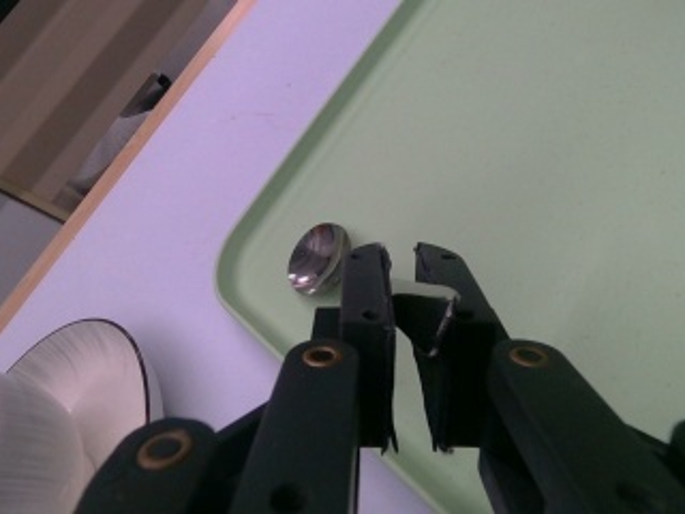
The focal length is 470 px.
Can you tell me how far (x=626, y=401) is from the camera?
135mm

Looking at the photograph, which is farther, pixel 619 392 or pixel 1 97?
pixel 1 97

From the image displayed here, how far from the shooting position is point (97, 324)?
25.5 centimetres

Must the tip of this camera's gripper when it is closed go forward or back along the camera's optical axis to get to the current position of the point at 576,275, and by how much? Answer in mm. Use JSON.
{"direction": "forward", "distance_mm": 45}

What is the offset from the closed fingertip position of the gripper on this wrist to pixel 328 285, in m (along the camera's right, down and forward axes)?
(-0.018, 0.006, 0.097)

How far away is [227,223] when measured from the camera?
0.934 ft

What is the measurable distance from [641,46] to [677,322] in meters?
0.118

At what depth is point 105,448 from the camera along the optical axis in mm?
240

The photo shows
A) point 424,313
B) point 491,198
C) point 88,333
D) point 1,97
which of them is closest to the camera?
point 424,313

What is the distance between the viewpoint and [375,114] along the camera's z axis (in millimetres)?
255

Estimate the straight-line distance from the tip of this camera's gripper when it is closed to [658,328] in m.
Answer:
0.089

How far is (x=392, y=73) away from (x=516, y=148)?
10.0 cm

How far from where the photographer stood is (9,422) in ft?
0.604

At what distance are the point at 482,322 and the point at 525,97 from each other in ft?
0.529

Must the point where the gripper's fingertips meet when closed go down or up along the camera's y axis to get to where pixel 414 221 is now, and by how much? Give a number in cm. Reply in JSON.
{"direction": "up", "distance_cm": 2.3}

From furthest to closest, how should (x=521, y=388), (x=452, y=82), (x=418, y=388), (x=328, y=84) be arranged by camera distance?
(x=328, y=84), (x=452, y=82), (x=418, y=388), (x=521, y=388)

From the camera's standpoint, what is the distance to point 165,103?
0.473 m

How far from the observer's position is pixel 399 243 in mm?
206

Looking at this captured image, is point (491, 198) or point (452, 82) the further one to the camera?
point (452, 82)

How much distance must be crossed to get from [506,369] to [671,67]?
6.81 inches

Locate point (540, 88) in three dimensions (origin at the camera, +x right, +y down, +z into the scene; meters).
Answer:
(0.088, -0.074, 0.203)

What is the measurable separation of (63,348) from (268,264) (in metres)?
0.137

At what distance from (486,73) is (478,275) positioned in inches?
4.26

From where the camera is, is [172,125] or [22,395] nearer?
[22,395]

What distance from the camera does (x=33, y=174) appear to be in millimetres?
1214

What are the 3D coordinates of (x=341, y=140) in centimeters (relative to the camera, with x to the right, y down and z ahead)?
(0.0, -6.5, 26.0)

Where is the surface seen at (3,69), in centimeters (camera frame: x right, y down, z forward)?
(-80.7, -44.6, 111.3)
